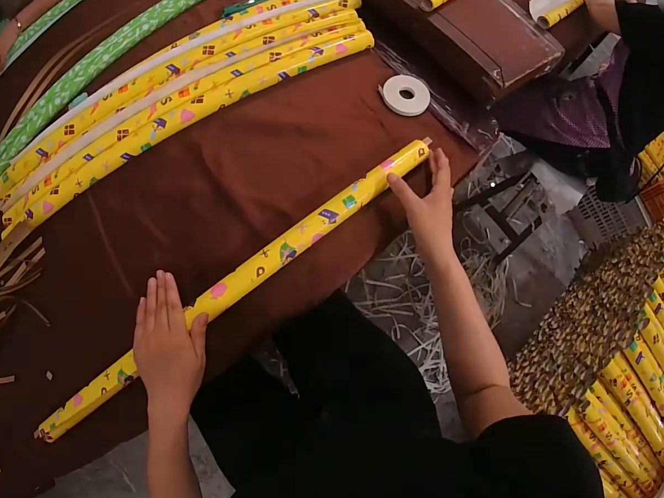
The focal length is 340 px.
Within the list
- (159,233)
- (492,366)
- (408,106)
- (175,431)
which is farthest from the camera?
(408,106)

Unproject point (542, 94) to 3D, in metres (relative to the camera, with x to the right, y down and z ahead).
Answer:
(0.567, -0.409, 0.719)

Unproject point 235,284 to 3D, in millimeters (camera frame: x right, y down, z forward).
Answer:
(-110, 41, 377)

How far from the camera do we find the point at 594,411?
393 millimetres

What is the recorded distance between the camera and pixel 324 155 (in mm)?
450

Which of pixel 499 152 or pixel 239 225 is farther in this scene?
pixel 499 152

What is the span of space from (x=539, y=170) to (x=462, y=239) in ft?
1.62

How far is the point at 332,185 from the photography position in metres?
0.44

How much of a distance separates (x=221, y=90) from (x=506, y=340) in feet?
5.67

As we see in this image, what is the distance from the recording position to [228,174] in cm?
43.4

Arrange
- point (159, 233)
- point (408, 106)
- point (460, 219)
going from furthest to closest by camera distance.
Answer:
point (460, 219) > point (408, 106) > point (159, 233)

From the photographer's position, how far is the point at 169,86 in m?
0.43

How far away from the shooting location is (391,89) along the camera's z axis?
47.5 centimetres

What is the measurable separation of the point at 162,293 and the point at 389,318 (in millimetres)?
915

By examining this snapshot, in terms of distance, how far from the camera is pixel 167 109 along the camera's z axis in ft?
1.38

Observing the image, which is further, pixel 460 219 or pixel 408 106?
pixel 460 219

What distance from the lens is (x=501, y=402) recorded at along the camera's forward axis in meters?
0.32

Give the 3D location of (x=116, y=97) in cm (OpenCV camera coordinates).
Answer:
(-33.5, -22.3, 40.7)

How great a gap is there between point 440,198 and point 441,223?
3.3cm

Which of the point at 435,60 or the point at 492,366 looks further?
the point at 435,60

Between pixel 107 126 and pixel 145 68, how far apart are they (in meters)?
0.11

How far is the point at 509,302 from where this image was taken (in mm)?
1493

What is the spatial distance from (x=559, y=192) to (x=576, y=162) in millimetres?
107
